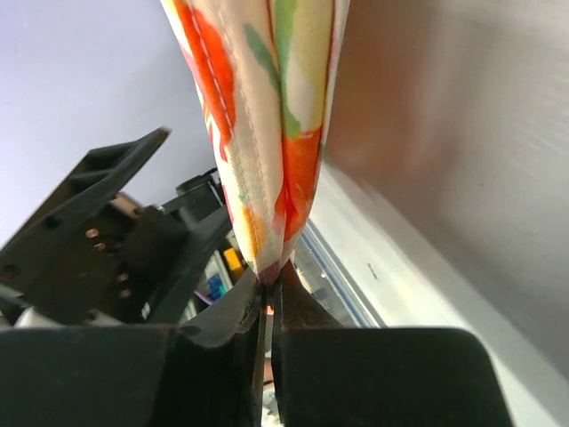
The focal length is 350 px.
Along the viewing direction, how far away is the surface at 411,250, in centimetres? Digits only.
13.6

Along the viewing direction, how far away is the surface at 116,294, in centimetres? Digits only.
25.3

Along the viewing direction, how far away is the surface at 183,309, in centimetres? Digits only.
24.9

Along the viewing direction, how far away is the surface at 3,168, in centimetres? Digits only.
66.3

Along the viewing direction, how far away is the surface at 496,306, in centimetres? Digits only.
9.5

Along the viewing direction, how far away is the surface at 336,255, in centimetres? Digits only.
30.3

